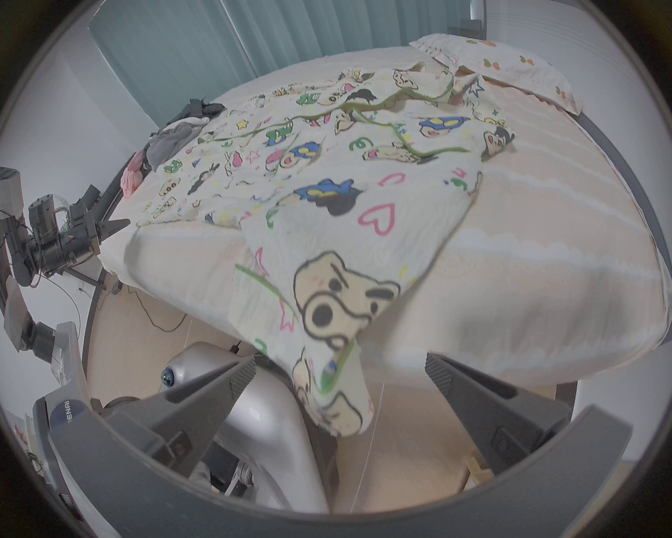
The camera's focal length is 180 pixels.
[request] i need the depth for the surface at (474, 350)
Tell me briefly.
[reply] The depth of the surface at (474, 350) is 8.4 centimeters.
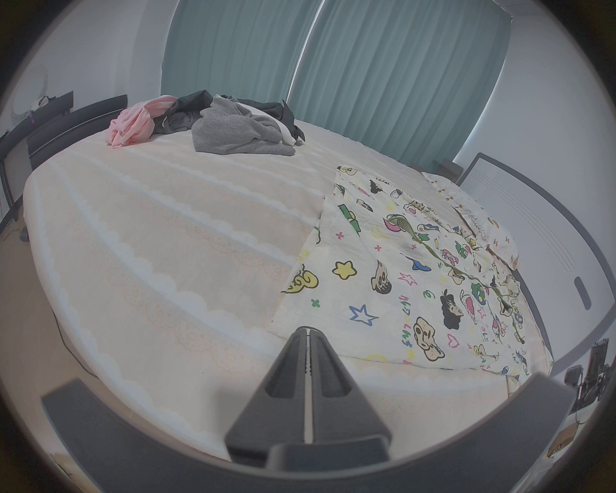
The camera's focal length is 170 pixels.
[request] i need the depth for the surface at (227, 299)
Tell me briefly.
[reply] The depth of the surface at (227, 299) is 11.2 centimeters.
